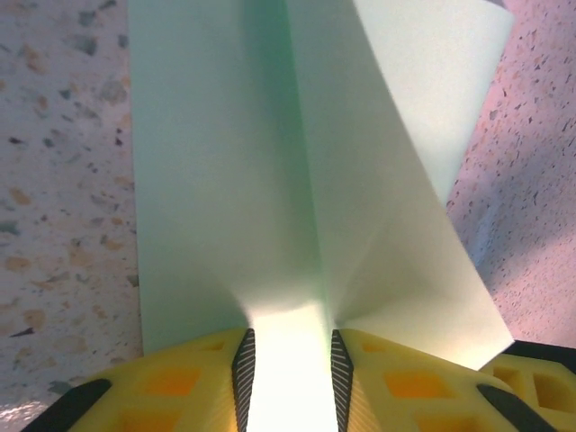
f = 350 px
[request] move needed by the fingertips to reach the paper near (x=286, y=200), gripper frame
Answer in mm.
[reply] left by 2 mm, up by 39 mm and forward by 6 mm
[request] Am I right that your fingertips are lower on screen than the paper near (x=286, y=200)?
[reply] yes
